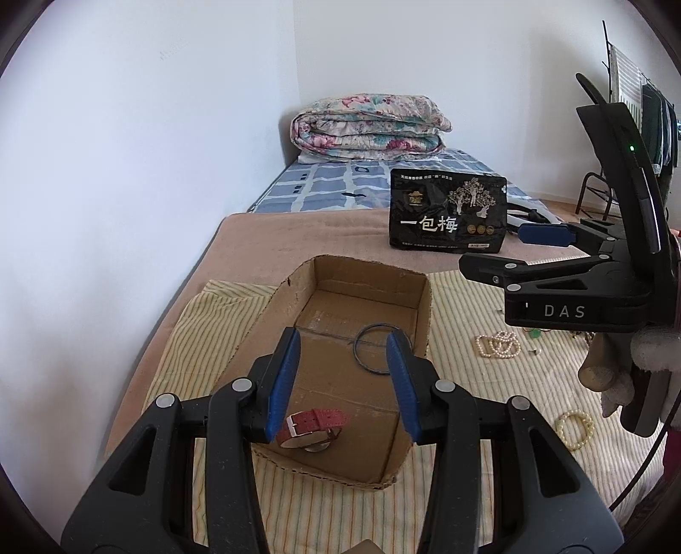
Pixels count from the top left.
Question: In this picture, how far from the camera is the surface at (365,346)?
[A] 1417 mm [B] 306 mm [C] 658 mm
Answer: B

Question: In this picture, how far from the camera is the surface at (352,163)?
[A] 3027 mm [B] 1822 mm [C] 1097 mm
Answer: C

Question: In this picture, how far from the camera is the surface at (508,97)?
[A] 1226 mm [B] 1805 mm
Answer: A

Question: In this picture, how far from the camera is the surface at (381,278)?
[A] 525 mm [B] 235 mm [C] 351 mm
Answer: C

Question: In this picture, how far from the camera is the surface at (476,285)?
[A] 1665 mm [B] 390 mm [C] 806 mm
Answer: B

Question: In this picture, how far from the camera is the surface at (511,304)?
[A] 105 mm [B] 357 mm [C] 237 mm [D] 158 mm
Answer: A

